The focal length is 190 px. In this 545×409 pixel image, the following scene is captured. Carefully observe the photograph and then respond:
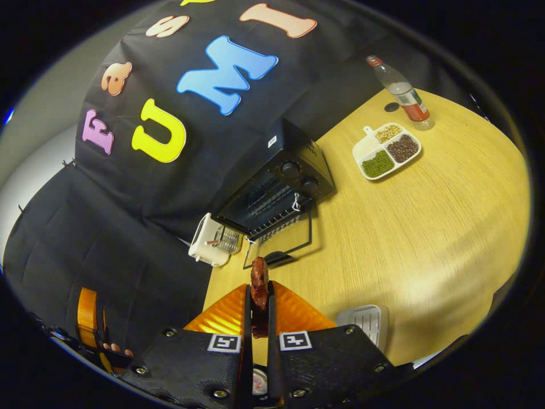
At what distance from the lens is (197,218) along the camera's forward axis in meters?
1.03

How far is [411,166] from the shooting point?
26.7cm

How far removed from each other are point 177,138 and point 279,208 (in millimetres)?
568

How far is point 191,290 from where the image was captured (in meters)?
1.12

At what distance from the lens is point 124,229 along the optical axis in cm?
104.9

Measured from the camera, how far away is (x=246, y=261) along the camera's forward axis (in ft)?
1.87

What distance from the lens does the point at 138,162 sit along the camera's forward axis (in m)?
0.76

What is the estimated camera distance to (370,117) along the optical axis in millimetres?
431

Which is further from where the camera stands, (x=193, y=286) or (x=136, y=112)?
(x=193, y=286)

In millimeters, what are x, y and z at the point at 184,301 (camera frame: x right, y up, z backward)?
(-611, -788, -1029)

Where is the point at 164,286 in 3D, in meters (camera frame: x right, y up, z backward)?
(-0.773, -0.679, -1.036)

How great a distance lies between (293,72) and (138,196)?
110.2 centimetres

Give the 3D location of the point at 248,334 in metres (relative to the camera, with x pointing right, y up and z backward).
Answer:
(-0.010, -0.072, -0.068)

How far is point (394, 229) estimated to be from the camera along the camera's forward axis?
249mm

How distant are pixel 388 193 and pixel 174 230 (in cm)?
116.5

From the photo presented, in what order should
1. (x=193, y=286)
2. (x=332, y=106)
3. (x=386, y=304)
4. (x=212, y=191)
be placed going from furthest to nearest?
1. (x=193, y=286)
2. (x=212, y=191)
3. (x=332, y=106)
4. (x=386, y=304)

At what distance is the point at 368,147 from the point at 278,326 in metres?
0.42

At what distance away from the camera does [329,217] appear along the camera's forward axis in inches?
15.65

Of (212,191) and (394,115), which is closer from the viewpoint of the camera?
(394,115)

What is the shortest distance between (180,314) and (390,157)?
4.750 ft

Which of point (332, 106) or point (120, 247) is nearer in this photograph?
point (332, 106)

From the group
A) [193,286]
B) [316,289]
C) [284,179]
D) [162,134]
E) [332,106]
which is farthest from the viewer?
[193,286]

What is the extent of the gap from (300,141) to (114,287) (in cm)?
153.0
